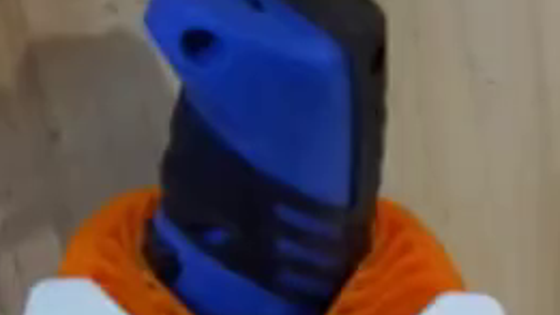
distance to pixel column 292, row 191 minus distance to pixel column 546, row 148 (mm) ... -215
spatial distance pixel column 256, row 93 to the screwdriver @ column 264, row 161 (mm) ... 15
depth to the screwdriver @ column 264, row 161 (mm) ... 153
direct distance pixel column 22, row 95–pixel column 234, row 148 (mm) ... 105
